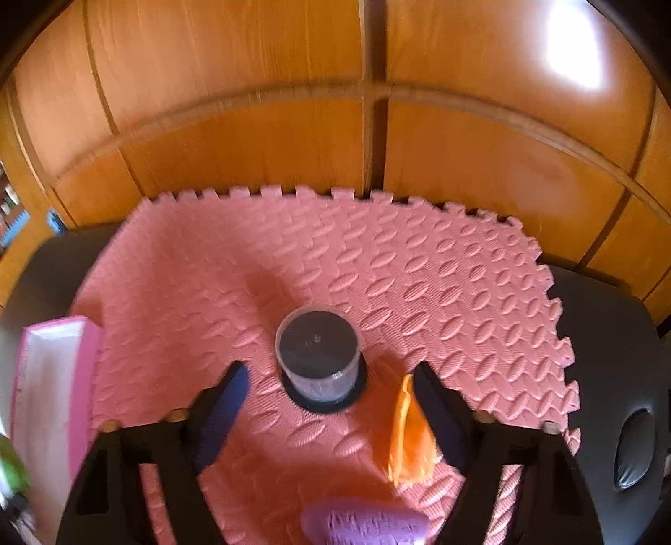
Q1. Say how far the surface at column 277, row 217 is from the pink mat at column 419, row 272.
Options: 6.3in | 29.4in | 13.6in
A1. 6.3in

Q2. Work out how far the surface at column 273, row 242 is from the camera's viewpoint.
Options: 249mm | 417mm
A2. 249mm

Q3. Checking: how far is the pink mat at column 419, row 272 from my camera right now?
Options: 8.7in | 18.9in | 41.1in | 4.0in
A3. 8.7in

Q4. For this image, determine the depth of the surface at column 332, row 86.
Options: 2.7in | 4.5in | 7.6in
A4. 7.6in

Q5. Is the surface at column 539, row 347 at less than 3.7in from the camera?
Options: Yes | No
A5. No

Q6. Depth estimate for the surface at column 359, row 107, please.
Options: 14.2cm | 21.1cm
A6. 21.1cm

